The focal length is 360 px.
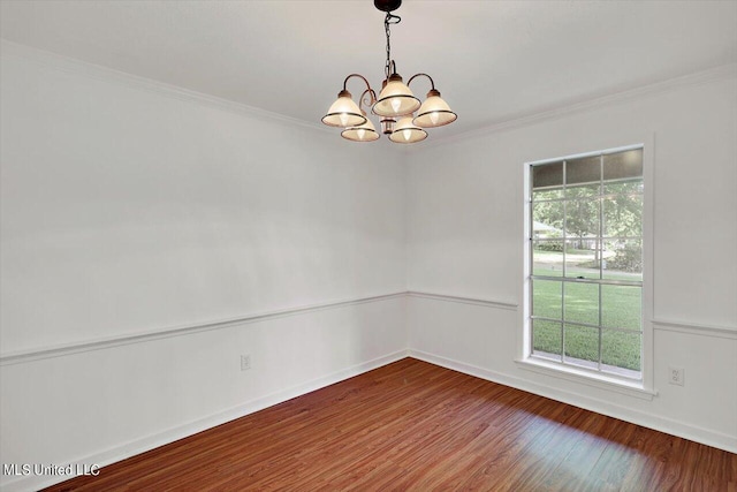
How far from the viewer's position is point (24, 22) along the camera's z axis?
6.16ft

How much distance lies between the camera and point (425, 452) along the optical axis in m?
2.49

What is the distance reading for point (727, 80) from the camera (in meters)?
2.46

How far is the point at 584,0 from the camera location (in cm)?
173

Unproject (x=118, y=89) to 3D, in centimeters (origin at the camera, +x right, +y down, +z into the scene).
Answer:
(-169, -106, 244)

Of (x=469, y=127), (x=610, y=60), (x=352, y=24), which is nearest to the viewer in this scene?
(x=352, y=24)

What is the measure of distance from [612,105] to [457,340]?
104 inches

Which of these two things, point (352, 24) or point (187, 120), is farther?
point (187, 120)

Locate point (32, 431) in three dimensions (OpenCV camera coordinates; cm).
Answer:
(-197, 109, 213)

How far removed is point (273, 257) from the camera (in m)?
3.23

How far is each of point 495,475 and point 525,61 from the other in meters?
2.61

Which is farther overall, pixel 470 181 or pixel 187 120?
pixel 470 181

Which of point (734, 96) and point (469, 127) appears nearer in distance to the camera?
point (734, 96)

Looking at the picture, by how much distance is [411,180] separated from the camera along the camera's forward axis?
4.46m

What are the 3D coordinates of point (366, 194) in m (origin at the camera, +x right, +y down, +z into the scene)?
(-0.02, -0.58, 4.05)

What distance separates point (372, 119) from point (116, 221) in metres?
2.21

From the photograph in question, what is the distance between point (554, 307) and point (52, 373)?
389 cm

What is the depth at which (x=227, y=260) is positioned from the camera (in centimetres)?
294

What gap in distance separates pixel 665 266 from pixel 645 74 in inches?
55.0

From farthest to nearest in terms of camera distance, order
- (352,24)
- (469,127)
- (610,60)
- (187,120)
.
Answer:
(469,127), (187,120), (610,60), (352,24)

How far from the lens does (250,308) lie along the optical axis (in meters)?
3.09

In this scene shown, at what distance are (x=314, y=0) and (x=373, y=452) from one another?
2.71 m

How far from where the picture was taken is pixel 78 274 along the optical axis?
2.29 m
